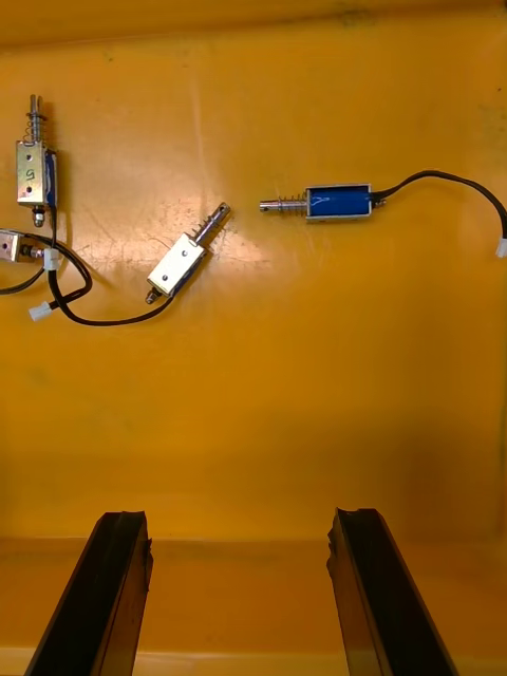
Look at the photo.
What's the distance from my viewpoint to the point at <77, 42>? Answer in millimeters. ~202 mm
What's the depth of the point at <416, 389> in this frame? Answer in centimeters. ~21.4 cm
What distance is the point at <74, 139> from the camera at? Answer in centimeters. ~20.9 cm
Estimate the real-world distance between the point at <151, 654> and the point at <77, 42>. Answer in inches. ~11.2 in
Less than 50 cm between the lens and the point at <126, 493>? yes
